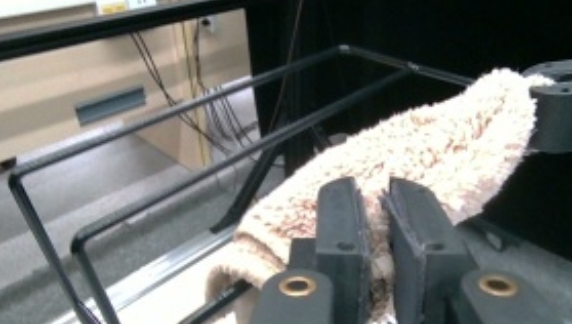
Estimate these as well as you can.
Could you estimate how far pixel (x=66, y=257) is from the camera? Answer: 1.40 metres
Could you estimate how far pixel (x=91, y=128) is from the camera? Answer: 1.41 metres
Could you estimate how far pixel (x=19, y=142) is from the camera? Answer: 1.28 metres
Could you estimate how far pixel (x=144, y=204) is from the camera? Answer: 0.16 metres
Could you estimate how far pixel (x=93, y=245) is from the camera? Answer: 1.44 metres
Could you estimate how far pixel (x=558, y=204) is from the camera? Answer: 1.16 metres
